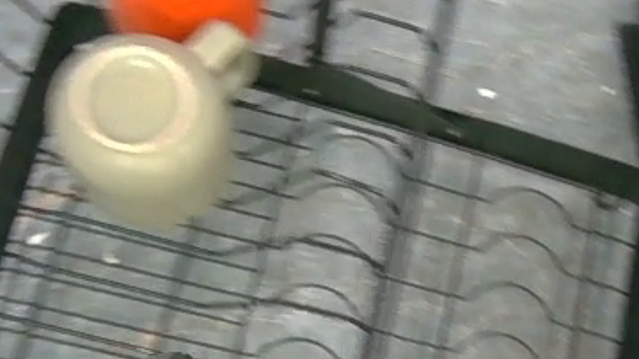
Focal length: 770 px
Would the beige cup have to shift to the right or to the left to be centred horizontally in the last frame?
right
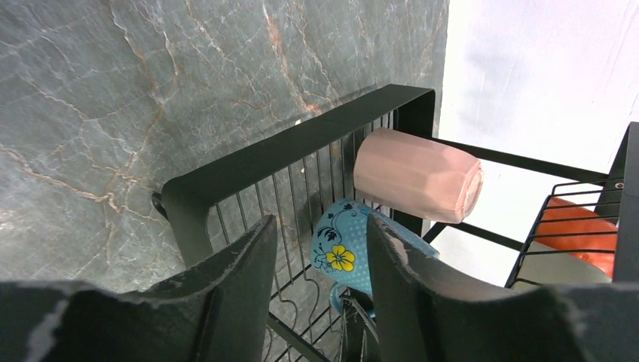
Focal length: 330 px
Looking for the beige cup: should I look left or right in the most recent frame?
right
